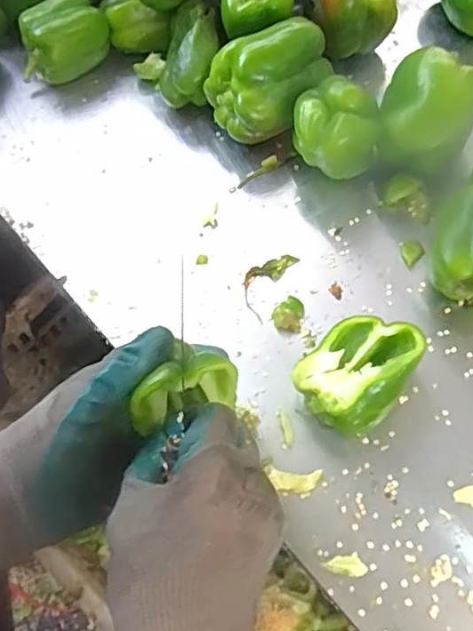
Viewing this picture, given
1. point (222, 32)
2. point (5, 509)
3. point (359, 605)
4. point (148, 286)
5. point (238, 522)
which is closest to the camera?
point (238, 522)

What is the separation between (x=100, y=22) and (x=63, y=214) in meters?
0.23

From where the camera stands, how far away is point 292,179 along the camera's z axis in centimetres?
56.3

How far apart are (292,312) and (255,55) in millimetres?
246

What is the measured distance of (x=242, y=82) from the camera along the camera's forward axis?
0.52m

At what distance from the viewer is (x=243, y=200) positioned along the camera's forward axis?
555 millimetres

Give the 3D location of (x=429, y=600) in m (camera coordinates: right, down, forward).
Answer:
(0.130, 0.191, 0.388)

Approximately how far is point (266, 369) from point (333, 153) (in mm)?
209

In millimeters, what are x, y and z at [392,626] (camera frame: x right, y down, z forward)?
(104, 206, 385)

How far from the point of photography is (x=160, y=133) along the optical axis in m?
0.59

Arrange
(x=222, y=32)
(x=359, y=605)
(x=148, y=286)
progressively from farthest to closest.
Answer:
(x=222, y=32)
(x=148, y=286)
(x=359, y=605)

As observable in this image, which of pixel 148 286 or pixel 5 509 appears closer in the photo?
pixel 5 509

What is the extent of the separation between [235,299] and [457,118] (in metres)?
0.26

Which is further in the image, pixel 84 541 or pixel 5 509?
pixel 84 541

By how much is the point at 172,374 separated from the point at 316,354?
0.14 metres

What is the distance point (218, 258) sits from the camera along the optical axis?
52.4 centimetres

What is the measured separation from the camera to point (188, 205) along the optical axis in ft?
1.80

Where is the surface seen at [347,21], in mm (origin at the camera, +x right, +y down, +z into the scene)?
(115, -305, 568)

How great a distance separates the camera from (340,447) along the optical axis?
0.44 m

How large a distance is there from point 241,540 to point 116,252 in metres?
0.31

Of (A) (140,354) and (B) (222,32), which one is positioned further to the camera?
(B) (222,32)

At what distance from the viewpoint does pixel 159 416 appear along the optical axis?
370 mm

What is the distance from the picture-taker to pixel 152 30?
62.1cm
